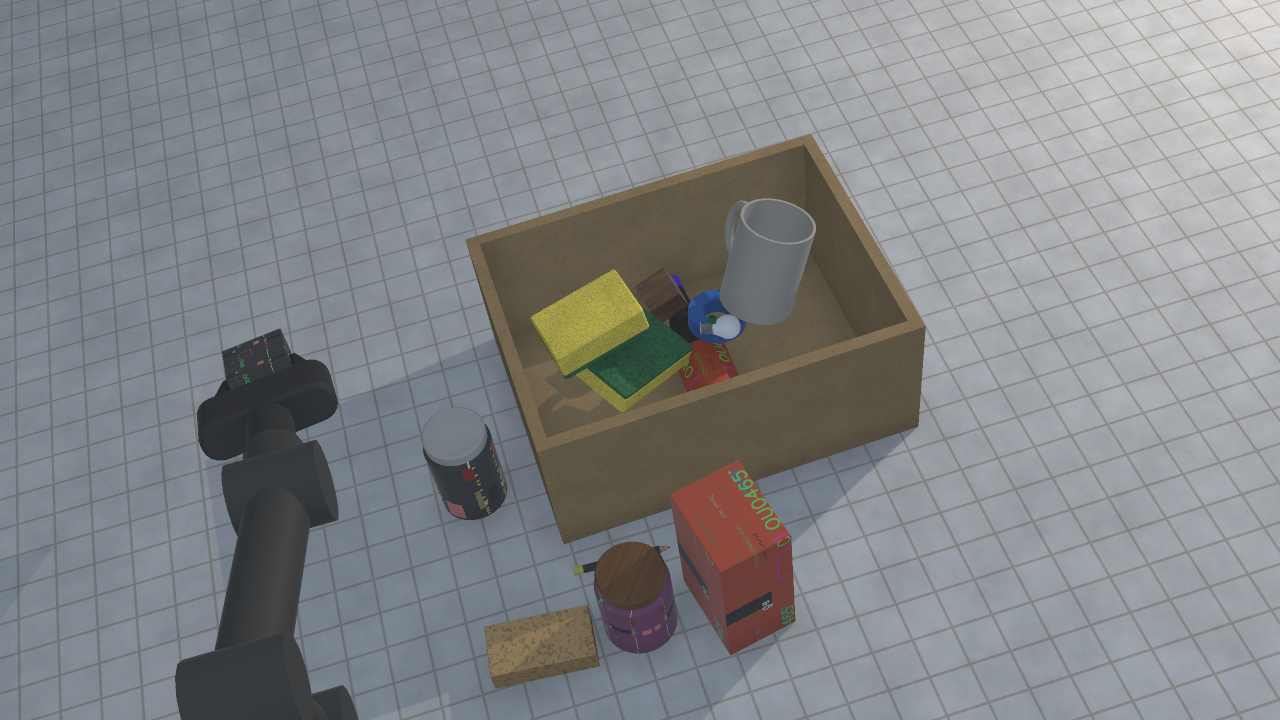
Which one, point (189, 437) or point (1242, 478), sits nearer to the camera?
point (1242, 478)

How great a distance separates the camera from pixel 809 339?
163.3 centimetres

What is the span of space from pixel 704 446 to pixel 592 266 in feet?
0.948

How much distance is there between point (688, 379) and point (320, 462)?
0.466 metres

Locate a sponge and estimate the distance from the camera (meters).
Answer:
(638,365), 1.512 meters

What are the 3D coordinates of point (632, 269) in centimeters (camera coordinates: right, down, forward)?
(-0.9, -10.4, 165.4)

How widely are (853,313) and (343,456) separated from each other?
1.940ft

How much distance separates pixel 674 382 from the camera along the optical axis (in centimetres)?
161.6

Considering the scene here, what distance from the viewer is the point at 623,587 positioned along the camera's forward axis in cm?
134.9

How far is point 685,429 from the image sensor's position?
55.83 inches

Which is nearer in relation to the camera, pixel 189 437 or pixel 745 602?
pixel 745 602

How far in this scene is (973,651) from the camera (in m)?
1.380

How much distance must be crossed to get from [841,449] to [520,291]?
40.0 cm

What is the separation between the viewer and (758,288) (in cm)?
150.3

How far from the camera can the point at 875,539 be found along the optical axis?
1.467 metres

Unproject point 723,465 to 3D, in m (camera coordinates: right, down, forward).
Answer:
(0.086, 0.109, 1.486)

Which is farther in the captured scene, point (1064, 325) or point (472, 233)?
point (472, 233)

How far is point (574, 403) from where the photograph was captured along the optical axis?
1613mm
